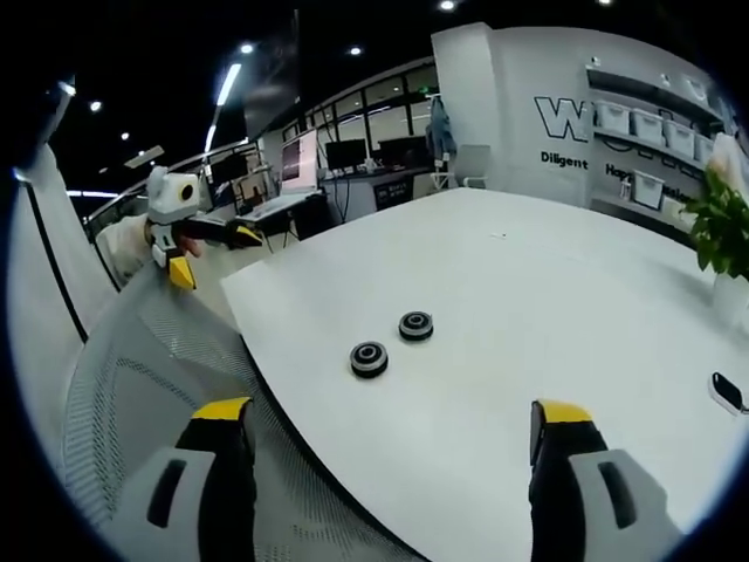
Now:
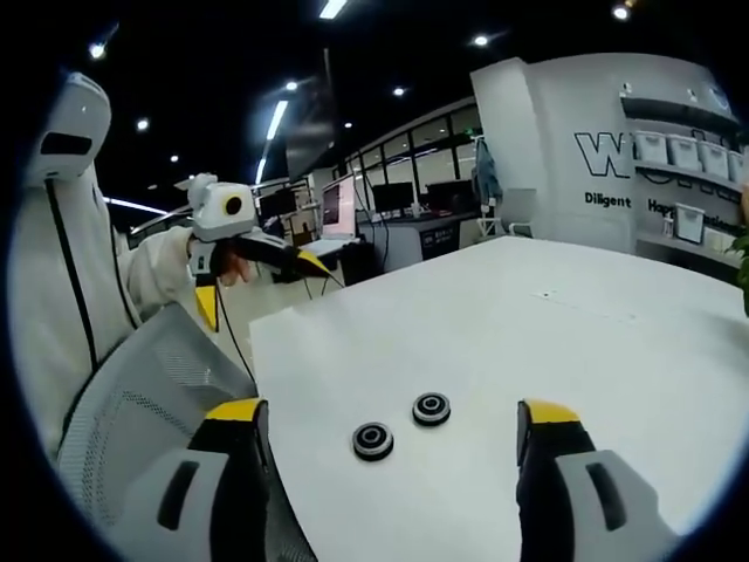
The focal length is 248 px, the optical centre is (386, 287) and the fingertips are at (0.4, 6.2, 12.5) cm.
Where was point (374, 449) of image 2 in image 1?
[371, 365]
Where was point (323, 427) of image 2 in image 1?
[318, 355]
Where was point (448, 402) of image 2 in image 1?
[430, 318]
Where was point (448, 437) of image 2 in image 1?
[436, 350]
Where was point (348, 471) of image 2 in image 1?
[348, 390]
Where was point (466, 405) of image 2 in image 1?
[446, 322]
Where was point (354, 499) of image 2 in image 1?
[361, 415]
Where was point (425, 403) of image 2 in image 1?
[410, 320]
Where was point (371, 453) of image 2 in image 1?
[369, 369]
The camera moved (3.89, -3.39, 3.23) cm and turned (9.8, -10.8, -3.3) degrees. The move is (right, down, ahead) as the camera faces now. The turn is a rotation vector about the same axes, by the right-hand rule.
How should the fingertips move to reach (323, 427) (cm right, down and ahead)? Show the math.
In image 1: (318, 355)
Lens distortion: too large to triangulate
Estimated depth ≈ 26.2 cm
Right of the camera ≈ -7.7 cm
Down from the camera ≈ 17.3 cm
Offset = (right, down, depth) - fingertips = (-7.7, 17.3, 26.2) - (0.4, 6.2, 12.5) = (-8.1, 11.1, 13.7) cm
Between the fingers? no
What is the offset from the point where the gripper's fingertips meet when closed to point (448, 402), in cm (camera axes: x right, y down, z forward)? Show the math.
In image 1: (430, 318)
Lens distortion: too large to triangulate
Estimated depth ≈ 25.4 cm
Right of the camera ≈ 7.0 cm
Down from the camera ≈ 13.1 cm
Offset = (right, down, depth) - fingertips = (7.0, 13.1, 25.4) - (0.4, 6.2, 12.5) = (6.6, 6.9, 12.9) cm
Between the fingers? no
